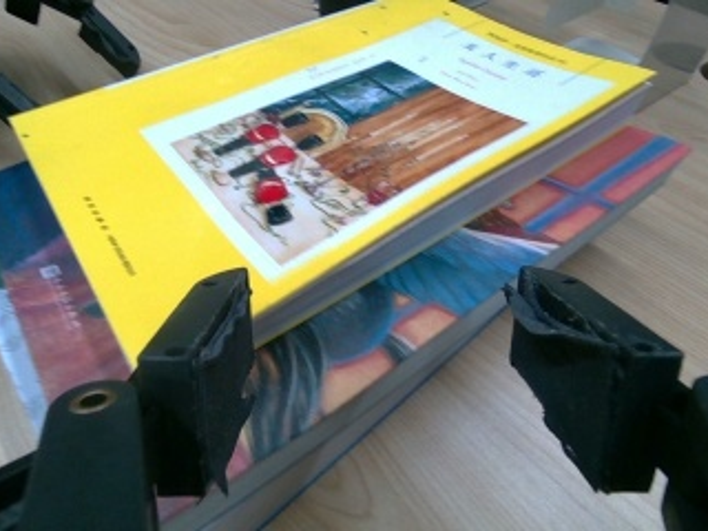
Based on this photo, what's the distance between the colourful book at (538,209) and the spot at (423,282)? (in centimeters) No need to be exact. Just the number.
6
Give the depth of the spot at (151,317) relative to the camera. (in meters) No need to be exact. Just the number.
0.11
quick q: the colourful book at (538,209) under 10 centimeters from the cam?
no
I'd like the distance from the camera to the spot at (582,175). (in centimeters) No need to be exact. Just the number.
19
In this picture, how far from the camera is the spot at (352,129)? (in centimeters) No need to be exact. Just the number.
19
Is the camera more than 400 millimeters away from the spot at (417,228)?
no
